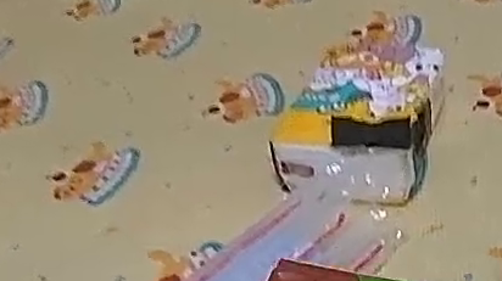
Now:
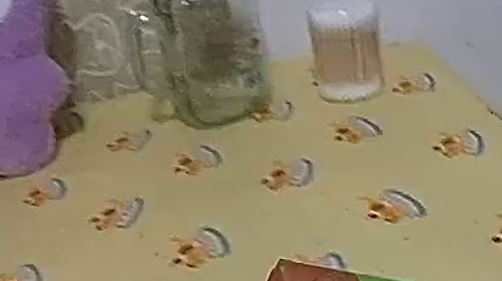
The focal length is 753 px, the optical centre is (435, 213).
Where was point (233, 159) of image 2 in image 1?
out of view
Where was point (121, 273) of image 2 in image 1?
out of view
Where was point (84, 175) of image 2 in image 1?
out of view
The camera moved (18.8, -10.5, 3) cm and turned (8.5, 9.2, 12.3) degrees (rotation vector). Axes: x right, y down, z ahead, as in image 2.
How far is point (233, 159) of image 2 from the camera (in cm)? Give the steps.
In image 1: out of view, so can't triangulate
Depth ≈ 51.4 cm
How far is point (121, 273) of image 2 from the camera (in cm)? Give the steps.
In image 1: out of view, so can't triangulate
Depth ≈ 40.6 cm
